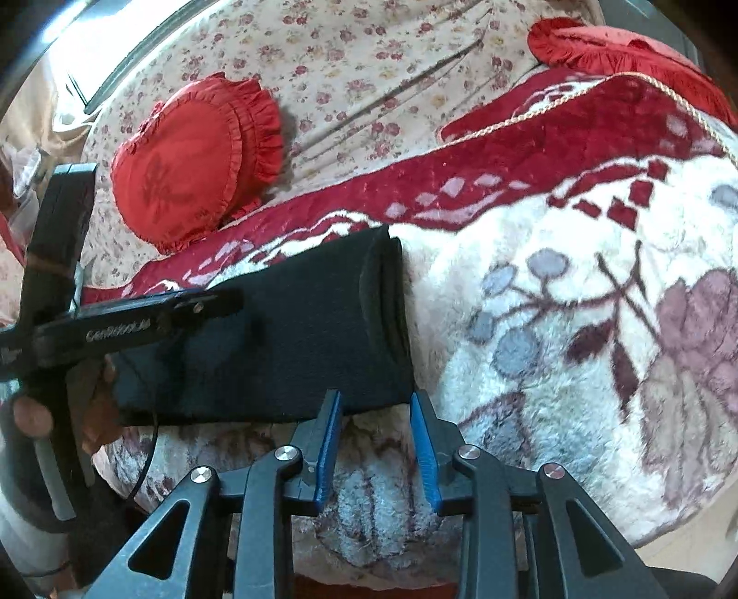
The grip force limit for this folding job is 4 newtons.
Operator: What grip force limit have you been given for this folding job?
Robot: The grip force limit is 4 newtons.
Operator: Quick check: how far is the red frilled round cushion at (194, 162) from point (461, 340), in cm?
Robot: A straight line from the red frilled round cushion at (194, 162) to point (461, 340) would be 49.5 cm long.
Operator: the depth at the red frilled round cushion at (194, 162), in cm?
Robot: In camera coordinates, the red frilled round cushion at (194, 162) has a depth of 35.4 cm.
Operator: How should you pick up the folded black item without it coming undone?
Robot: Grip all the folded layers together and lift slowly so that they stay aligned.
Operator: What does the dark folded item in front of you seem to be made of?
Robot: Soft woven or knitted fabric
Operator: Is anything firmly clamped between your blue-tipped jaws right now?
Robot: No, your jaws are open and aren't clamping anything, though their tips are close to the black cloth.
